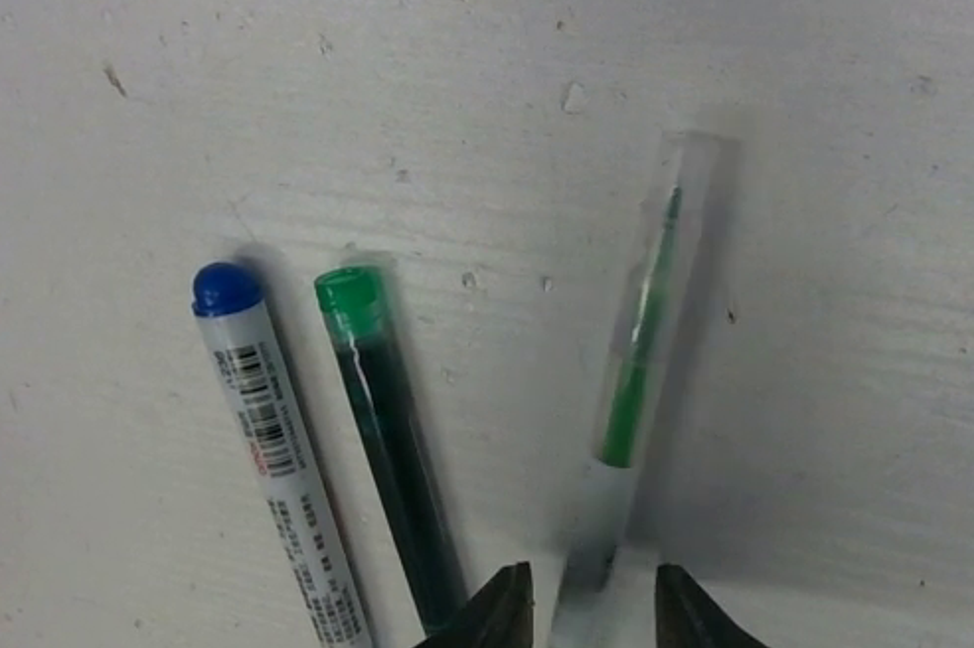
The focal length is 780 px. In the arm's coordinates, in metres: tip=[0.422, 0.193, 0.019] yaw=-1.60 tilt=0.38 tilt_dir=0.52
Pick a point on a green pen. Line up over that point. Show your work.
Green pen: pixel (672, 208)
Going straight down, the gripper lands at: (592, 528)
Offset right in the image ≈ 0.012 m
Offset up in the image ≈ 0.062 m
Image right, in the arm's axes = (cos(yaw), sin(yaw)) = (cos(-1.60), sin(-1.60)) = (-0.029, -1.000)
Image up, in the arm's axes = (-sin(yaw), cos(yaw)) = (1.000, -0.029)
Move = offset right · image right + offset up · image up = 0.012 · (-0.029, -1.000) + 0.062 · (1.000, -0.029) = (0.062, -0.014) m
Goal = tip + move = (0.422, 0.193) + (0.062, -0.014) = (0.484, 0.179) m
Distance to move = √(0.062² + (-0.014)²) = 0.064 m
Lined up before the move (within 0.02 m)? 0.064 ≥ 0.02, so no
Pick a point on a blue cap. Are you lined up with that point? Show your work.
Blue cap: pixel (224, 287)
Going straight down, the gripper lands at: (592, 528)
Offset right in the image ≈ -0.062 m
Offset up in the image ≈ 0.047 m
Image right, in the arm's axes = (cos(yaw), sin(yaw)) = (cos(-1.60), sin(-1.60)) = (-0.029, -1.000)
Image up, in the arm's axes = (-sin(yaw), cos(yaw)) = (1.000, -0.029)
Move = offset right · image right + offset up · image up = -0.062 · (-0.029, -1.000) + 0.047 · (1.000, -0.029) = (0.049, 0.061) m
Goal = tip + move = (0.422, 0.193) + (0.049, 0.061) = (0.471, 0.254) m
Distance to move = √(0.049² + 0.061²) = 0.078 m
Lined up (within 0.02 m)? 0.078 ≥ 0.02, so no
